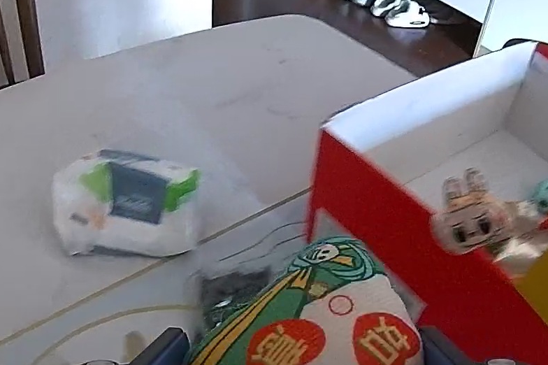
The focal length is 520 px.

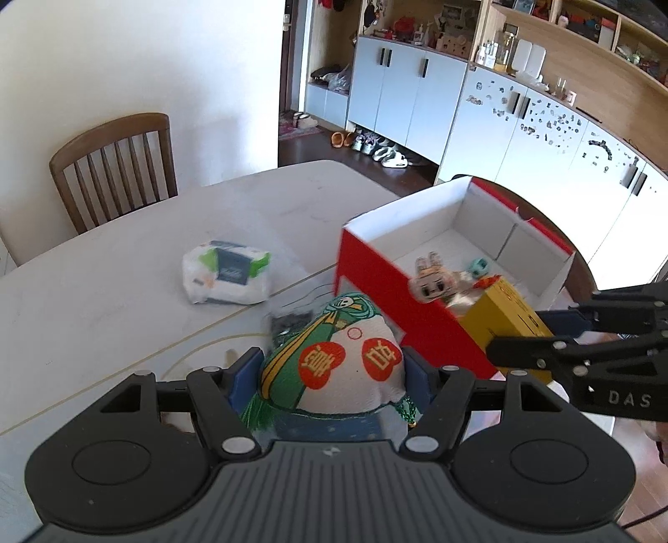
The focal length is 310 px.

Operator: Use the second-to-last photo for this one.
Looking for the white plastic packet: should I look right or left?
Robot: left
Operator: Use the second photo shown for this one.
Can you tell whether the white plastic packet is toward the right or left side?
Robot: left
